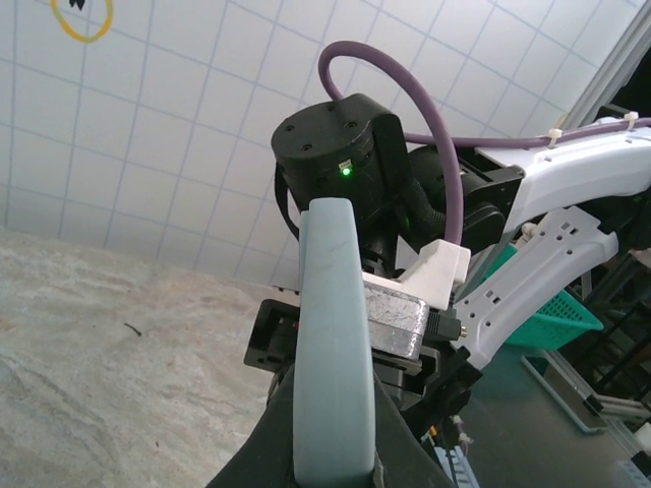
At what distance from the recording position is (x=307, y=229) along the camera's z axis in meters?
0.099

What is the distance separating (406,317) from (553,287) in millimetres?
341

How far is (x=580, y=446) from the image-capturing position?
2.062ft

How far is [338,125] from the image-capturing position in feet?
0.721

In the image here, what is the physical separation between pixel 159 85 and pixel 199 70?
0.195 ft

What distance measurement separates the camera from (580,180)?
322 mm

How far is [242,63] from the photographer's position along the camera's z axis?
1.798ft

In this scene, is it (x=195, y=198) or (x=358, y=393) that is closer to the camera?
(x=358, y=393)

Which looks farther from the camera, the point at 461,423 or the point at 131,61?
the point at 461,423

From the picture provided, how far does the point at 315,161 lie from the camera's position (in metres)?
0.205

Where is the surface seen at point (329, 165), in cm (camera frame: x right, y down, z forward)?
(0.2, -4.2, 20.7)

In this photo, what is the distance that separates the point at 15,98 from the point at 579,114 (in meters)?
0.862

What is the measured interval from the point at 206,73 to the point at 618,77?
0.670 metres

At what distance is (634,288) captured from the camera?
2.613 m

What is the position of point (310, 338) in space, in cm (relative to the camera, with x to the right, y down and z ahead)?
(-0.2, 1.7, 7.3)

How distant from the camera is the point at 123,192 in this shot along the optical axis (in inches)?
23.77

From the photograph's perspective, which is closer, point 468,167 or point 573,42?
point 468,167

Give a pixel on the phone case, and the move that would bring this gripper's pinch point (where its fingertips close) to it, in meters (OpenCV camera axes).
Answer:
(330, 346), offset (0.000, -0.015, -0.025)
